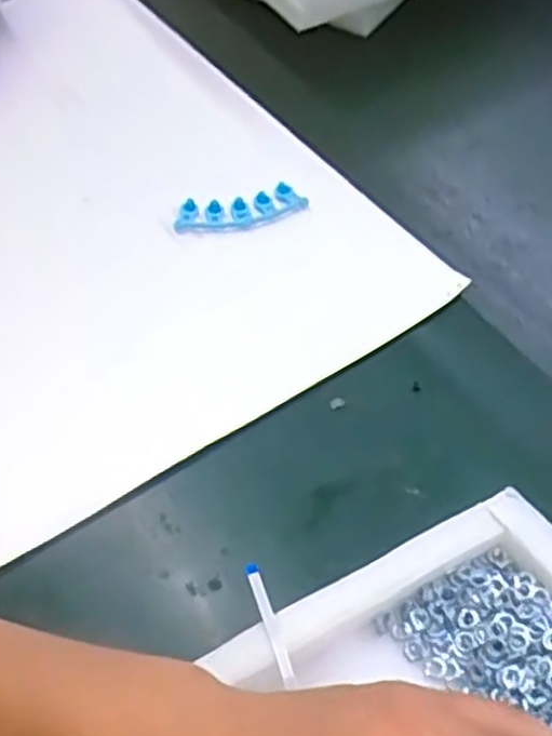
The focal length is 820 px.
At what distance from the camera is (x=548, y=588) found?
0.400m

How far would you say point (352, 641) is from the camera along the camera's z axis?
0.394 meters

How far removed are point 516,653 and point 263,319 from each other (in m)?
0.676

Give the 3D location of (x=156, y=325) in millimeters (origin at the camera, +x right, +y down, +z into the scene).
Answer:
(-150, -50, 1038)

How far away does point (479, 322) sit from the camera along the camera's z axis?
1.784 feet

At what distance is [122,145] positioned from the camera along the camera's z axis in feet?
2.821

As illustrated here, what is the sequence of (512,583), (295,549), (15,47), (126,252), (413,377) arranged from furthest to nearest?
(126,252), (15,47), (413,377), (295,549), (512,583)

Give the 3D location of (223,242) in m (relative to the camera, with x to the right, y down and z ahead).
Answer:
(-0.056, -0.130, 0.893)

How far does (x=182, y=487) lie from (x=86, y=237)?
0.526 meters

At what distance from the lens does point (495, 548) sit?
0.411 m

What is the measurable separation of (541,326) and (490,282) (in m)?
0.046

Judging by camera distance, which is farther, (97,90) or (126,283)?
(126,283)

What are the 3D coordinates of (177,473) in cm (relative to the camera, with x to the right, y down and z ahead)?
(-5.6, 6.1, 46.5)

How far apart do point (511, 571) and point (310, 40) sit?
18.62 inches

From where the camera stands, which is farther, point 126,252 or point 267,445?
point 126,252

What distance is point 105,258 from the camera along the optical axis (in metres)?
0.952

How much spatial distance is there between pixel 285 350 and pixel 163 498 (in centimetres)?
60.7

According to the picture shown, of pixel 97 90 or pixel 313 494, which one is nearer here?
pixel 313 494

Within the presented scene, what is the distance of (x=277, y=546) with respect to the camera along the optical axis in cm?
46.9

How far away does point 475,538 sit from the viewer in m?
0.411

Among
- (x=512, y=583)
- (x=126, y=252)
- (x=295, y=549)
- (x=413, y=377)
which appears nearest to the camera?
(x=512, y=583)

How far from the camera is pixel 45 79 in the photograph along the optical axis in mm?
785

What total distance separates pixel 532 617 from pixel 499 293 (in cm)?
24.7
